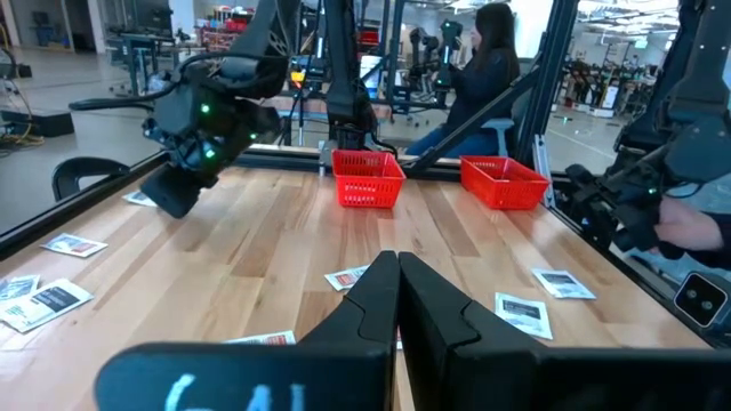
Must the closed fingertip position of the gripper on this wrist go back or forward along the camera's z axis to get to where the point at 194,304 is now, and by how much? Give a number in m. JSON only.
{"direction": "forward", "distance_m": 0.252}

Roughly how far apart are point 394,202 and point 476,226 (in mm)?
137

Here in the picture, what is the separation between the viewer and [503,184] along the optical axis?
2.059 ft

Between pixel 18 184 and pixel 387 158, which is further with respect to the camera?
pixel 18 184

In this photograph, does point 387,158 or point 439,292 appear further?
point 387,158

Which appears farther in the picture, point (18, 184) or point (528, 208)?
point (18, 184)

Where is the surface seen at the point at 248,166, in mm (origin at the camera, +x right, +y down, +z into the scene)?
(-247, -91, 766)

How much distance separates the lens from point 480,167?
751 millimetres

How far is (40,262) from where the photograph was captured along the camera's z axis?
40.6cm

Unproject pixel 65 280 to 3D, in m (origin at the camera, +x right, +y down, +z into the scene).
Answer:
(-0.314, 0.073, 0.379)

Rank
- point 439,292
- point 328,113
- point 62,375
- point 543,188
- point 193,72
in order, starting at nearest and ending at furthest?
point 439,292
point 62,375
point 193,72
point 543,188
point 328,113

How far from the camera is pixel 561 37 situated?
2.264 feet

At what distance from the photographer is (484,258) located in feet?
1.601

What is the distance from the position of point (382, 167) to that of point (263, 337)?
1.475 feet

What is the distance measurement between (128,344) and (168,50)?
14.694 ft

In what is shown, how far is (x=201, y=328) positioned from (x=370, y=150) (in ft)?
1.605

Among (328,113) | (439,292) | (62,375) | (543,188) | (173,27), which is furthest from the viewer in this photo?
(173,27)

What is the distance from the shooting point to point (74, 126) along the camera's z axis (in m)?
3.583

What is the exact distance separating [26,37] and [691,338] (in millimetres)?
5991

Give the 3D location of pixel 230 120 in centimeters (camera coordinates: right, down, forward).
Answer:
(-16.9, -11.0, 45.3)

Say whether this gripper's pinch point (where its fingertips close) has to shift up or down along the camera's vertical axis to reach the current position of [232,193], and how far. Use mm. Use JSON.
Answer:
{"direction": "up", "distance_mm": 47}

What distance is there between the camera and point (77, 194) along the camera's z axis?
1.753ft

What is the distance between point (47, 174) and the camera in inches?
107.44

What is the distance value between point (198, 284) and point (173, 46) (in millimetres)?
4379

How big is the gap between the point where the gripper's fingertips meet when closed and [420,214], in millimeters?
502

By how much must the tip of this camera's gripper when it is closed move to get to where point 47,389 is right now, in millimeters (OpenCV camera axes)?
(-241, 111, 154)

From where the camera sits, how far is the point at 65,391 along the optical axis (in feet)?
0.866
